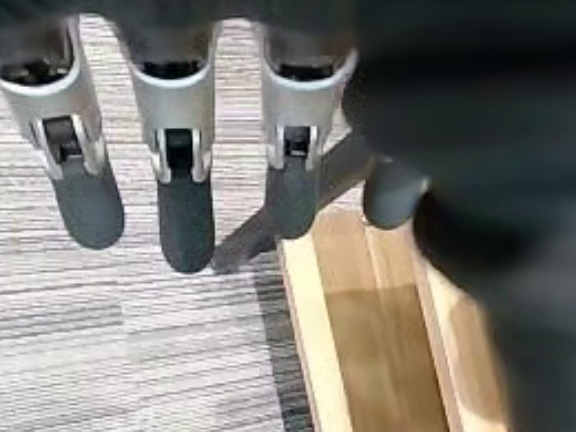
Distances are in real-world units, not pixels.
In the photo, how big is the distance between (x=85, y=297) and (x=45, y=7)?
49.2 cm

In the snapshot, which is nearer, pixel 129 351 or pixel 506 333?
pixel 506 333

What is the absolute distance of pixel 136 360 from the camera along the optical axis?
1.768ft

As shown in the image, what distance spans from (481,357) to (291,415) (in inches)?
10.50

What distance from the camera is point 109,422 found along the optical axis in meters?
0.51

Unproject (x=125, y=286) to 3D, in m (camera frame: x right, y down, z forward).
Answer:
(-0.138, 0.059, 0.555)

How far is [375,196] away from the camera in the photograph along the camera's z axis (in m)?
0.17

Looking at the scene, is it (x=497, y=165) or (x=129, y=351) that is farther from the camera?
(x=129, y=351)

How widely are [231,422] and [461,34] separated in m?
0.55

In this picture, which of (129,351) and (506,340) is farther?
(129,351)

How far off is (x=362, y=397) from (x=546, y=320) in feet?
1.59

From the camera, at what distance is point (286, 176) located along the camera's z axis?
0.496ft

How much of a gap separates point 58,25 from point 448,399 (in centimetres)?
35.4

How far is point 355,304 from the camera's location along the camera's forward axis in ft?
1.77

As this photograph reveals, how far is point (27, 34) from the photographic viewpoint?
0.255 ft

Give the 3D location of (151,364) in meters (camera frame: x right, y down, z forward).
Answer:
(-0.115, 0.124, 0.544)

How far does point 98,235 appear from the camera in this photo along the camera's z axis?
0.503 ft

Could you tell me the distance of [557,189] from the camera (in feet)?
0.16

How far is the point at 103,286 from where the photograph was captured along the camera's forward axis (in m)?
0.55

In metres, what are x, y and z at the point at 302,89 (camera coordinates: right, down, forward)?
(0.002, -0.021, 0.124)

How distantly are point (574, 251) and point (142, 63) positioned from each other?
7.2cm
